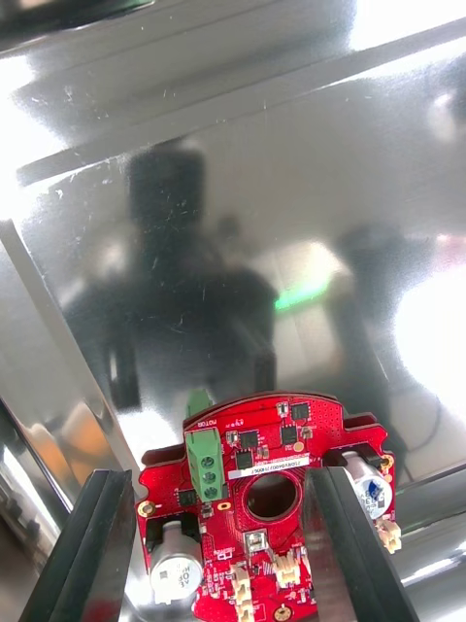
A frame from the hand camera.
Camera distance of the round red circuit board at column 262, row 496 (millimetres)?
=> I'd say 131 millimetres.
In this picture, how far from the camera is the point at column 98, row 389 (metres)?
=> Maybe 0.118 metres.
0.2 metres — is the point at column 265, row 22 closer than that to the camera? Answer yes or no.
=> yes
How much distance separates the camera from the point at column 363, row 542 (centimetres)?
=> The depth is 7.7 centimetres.
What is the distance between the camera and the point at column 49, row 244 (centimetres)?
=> About 10.3 centimetres from the camera.
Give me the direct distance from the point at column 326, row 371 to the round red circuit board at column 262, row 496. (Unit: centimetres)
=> Roughly 4.9 centimetres.
